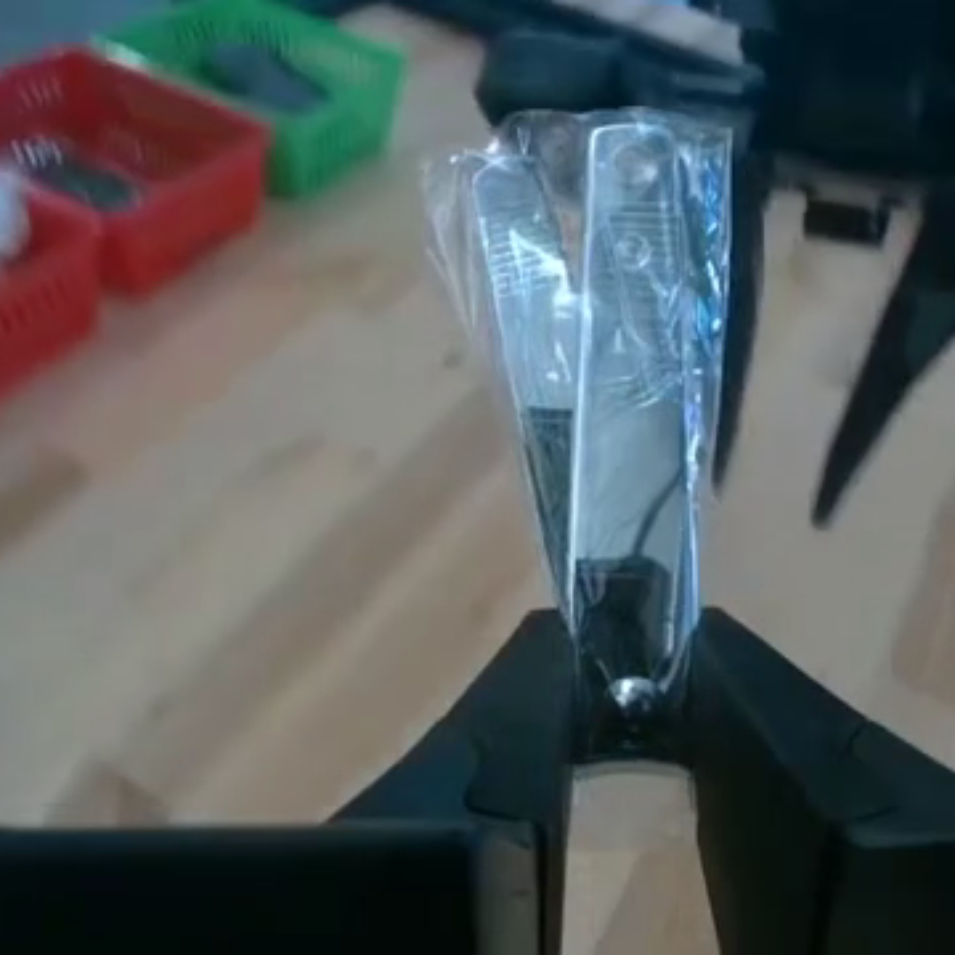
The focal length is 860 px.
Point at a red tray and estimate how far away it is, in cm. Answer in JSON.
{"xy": [165, 136], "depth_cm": 48.9}
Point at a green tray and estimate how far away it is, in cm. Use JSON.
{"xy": [330, 136], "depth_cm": 49.4}
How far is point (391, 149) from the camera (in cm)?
55.4
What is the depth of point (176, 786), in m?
0.282
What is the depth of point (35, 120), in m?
0.477
